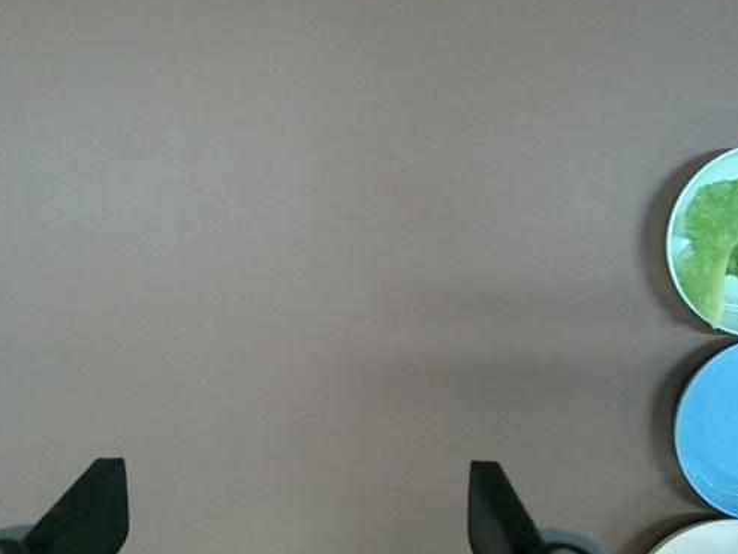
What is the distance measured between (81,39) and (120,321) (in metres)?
0.299

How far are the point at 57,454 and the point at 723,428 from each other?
72.7 cm

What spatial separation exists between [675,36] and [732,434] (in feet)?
1.410

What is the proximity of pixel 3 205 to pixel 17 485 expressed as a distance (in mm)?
308

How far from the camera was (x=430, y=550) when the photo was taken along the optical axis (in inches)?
25.47

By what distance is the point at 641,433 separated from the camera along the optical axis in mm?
651

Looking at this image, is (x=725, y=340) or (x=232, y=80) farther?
(x=725, y=340)

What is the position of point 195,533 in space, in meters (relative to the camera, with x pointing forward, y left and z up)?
(0.631, 0.193, -0.285)

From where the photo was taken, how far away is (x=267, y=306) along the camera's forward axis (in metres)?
0.617

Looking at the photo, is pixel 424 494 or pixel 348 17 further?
pixel 424 494

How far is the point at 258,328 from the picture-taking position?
0.618m

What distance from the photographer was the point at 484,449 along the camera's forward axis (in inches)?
25.26

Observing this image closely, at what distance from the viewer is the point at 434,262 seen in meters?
0.624

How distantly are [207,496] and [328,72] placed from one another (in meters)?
0.476

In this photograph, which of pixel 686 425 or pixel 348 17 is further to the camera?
pixel 686 425

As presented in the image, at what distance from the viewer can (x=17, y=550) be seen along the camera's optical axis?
0.105m

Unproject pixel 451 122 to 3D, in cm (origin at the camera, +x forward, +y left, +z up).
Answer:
(61.4, -8.6, 16.3)

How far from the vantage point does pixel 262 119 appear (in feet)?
1.976

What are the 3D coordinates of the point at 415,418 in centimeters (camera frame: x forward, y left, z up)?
(63.4, -4.9, -15.4)

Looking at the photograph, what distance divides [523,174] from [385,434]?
1.036ft

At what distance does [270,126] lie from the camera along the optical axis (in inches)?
23.75
